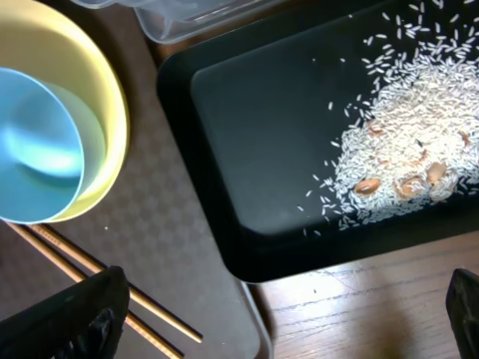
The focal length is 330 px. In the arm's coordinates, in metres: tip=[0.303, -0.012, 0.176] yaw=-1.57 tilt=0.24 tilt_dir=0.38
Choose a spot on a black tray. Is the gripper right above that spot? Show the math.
Black tray: at (247, 79)
Where the gripper would land: (304, 174)
Offset right in the image ≈ -0.046 m
Offset up in the image ≈ 0.078 m
Image right, in the arm's axes = (cos(yaw), sin(yaw)) = (cos(-1.57), sin(-1.57)) = (0.001, -1.000)
Image up, in the arm's axes = (-sin(yaw), cos(yaw)) = (1.000, 0.001)
Move = offset right × image right + offset up × image up = -0.046 × (0.001, -1.000) + 0.078 × (1.000, 0.001) = (0.078, 0.046) m
Goal = tip + move = (0.303, -0.012) + (0.078, 0.046) = (0.381, 0.034) m
Length of the move = √(0.078² + 0.046²) = 0.091 m
Lined up (within 0.02 m)? 0.091 ≥ 0.02, so no
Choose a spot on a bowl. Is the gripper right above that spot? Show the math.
Bowl: at (34, 131)
Where the gripper would land: (304, 174)
Offset right in the image ≈ -0.241 m
Offset up in the image ≈ 0.034 m
Image right, in the arm's axes = (cos(yaw), sin(yaw)) = (cos(-1.57), sin(-1.57)) = (0.001, -1.000)
Image up, in the arm's axes = (-sin(yaw), cos(yaw)) = (1.000, 0.001)
Move = offset right × image right + offset up × image up = -0.241 × (0.001, -1.000) + 0.034 × (1.000, 0.001) = (0.034, 0.241) m
Goal = tip + move = (0.303, -0.012) + (0.034, 0.241) = (0.337, 0.229) m
Length of the move = √(0.034² + 0.241²) = 0.243 m
Lined up (within 0.02 m)? 0.243 ≥ 0.02, so no
